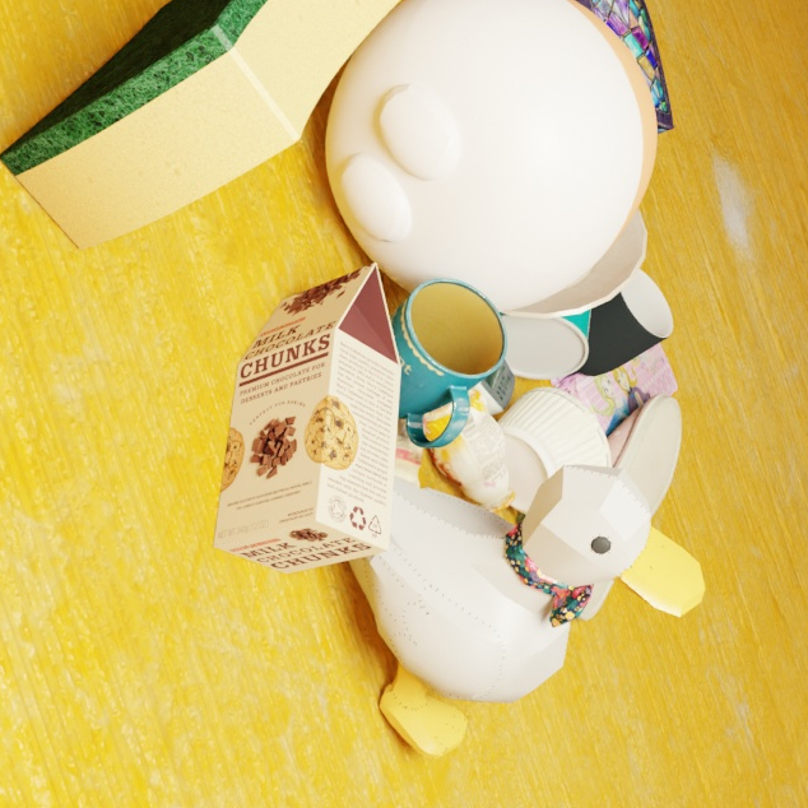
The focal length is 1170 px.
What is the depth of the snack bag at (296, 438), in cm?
81.9
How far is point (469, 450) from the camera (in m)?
0.959
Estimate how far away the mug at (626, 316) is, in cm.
119.7
